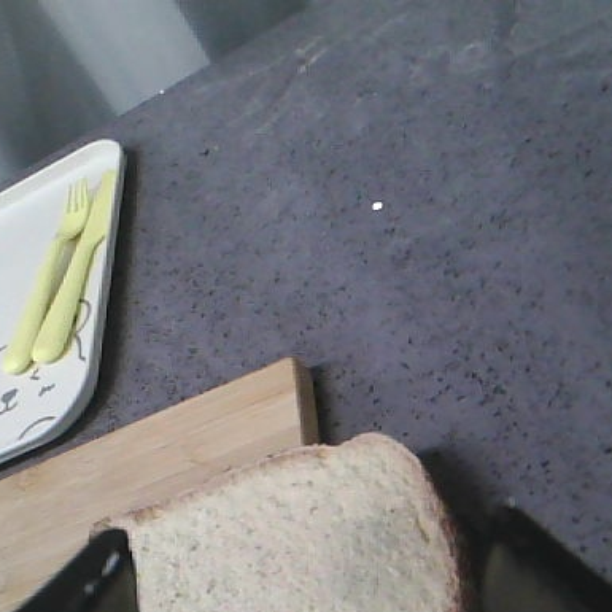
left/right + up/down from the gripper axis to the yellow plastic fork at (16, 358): 168 millimeters to the left / 85 millimeters down
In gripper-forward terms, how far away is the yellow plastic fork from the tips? ~324 millimeters
